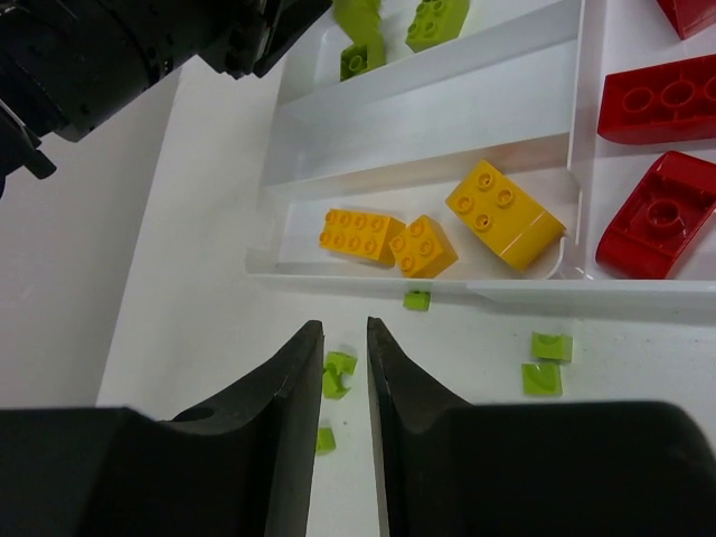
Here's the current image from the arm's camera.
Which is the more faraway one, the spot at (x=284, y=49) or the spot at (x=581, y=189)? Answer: The spot at (x=284, y=49)
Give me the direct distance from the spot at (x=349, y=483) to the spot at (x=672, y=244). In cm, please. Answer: 24.0 centimetres
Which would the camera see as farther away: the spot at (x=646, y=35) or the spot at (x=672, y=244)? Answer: The spot at (x=646, y=35)
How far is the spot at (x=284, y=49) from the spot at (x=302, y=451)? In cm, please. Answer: 28.4 centimetres
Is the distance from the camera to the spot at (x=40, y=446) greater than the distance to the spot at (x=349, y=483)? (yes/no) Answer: No
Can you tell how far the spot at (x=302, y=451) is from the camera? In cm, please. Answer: 9.3 centimetres
